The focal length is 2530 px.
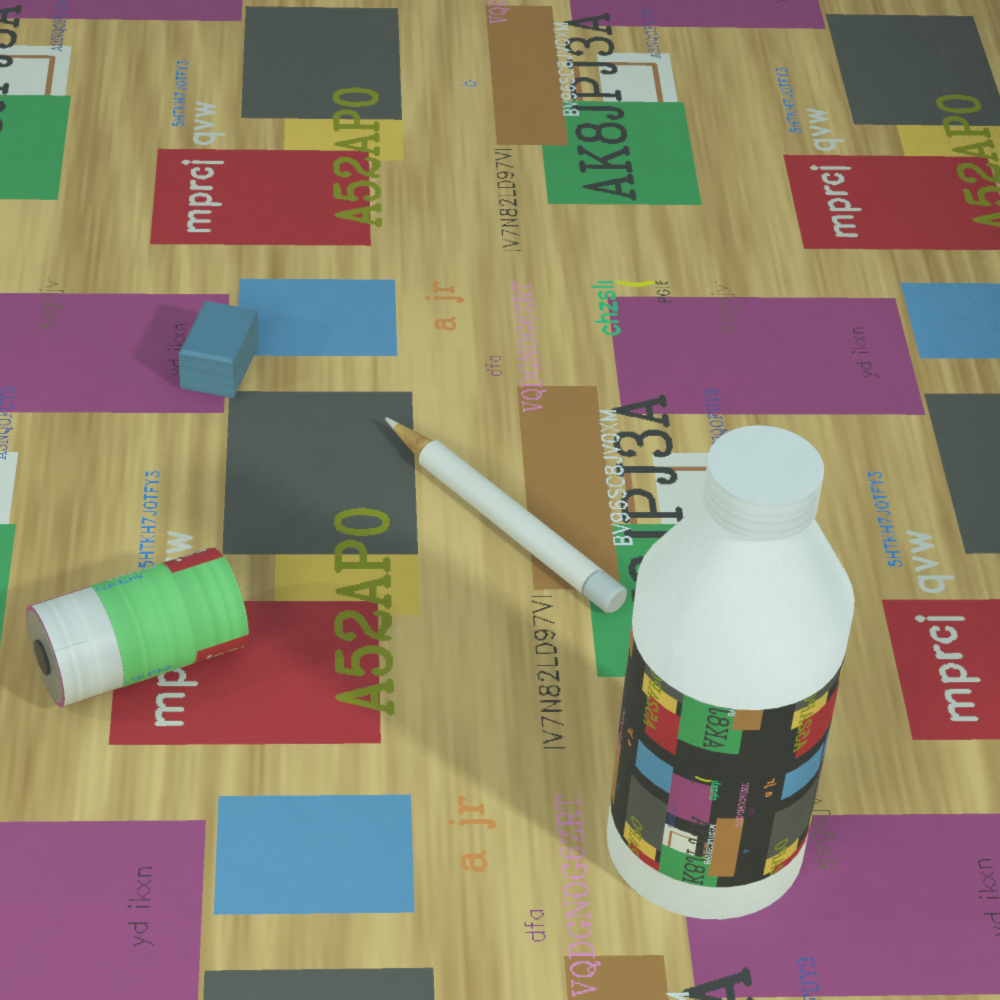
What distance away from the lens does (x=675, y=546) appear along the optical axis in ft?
2.20

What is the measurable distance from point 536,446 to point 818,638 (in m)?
0.23

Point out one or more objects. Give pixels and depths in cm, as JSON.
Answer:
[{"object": "pen", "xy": [514, 520], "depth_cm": 83.9}, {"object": "bottle", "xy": [730, 685], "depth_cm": 66.6}]

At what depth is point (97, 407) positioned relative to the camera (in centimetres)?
88.3

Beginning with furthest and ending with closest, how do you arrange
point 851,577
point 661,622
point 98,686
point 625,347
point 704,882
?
point 625,347
point 851,577
point 98,686
point 704,882
point 661,622

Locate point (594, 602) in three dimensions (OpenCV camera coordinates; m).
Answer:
(0.031, 0.033, 0.820)

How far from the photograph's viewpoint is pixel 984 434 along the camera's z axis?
2.937 feet

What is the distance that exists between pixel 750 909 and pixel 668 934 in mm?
26

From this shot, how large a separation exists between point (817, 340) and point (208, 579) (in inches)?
10.54

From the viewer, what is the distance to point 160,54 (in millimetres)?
1044

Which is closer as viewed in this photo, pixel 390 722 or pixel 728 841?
pixel 728 841

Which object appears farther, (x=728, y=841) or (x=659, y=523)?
(x=659, y=523)

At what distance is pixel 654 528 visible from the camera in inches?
33.55

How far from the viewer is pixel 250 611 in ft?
2.67

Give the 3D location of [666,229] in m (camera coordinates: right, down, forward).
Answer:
(0.064, -0.104, 0.973)

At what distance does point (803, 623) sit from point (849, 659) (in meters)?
0.15

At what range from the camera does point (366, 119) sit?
3.336ft

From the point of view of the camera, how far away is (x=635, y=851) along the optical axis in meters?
0.73
